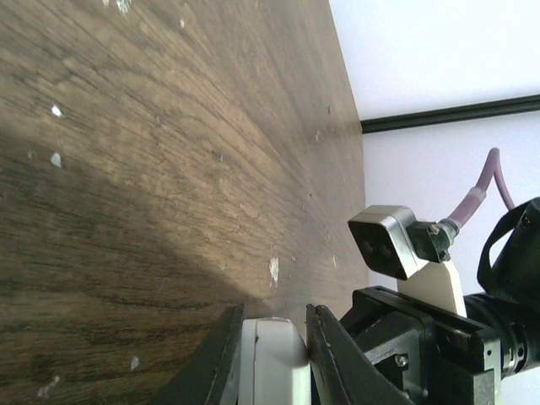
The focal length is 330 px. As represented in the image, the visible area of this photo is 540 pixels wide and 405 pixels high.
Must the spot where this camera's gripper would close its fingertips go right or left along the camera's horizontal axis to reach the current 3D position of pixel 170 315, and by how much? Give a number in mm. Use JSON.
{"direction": "left", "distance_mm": 36}

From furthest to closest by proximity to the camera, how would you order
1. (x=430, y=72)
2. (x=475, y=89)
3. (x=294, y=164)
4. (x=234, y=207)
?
(x=475, y=89) → (x=430, y=72) → (x=294, y=164) → (x=234, y=207)

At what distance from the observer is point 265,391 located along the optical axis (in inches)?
3.55

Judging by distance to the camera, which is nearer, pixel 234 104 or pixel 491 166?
pixel 234 104

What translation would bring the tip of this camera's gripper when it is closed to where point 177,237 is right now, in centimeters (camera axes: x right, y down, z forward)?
(-3.6, -2.3, 2.6)

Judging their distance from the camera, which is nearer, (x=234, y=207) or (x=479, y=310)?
(x=234, y=207)

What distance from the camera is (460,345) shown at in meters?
0.179

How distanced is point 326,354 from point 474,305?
0.200m

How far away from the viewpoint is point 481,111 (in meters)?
0.823

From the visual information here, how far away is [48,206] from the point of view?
77 mm

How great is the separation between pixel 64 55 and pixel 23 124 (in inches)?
0.90

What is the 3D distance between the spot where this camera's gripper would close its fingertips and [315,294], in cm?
21.9

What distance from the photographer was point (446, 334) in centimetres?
18.5

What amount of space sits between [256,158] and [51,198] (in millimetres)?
129

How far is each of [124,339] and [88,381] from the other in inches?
0.54

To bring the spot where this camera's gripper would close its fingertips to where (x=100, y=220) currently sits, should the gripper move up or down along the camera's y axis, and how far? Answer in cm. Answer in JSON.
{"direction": "up", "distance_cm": 3.1}

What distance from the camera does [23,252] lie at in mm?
71

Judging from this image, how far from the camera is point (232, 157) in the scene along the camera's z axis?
167mm

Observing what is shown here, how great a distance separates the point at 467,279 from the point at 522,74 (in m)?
0.470

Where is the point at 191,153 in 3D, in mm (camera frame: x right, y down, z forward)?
(-33, -21, 134)

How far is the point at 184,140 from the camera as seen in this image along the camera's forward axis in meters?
0.129

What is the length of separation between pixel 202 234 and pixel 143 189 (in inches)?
1.45

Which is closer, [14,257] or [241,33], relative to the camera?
[14,257]

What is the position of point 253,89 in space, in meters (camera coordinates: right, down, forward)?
(-0.012, -0.070, 0.200)

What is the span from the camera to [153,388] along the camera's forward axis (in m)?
0.104

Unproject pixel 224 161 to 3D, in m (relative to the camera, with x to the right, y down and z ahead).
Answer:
(-0.024, -0.021, 0.158)

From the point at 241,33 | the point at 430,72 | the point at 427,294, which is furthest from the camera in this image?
the point at 430,72
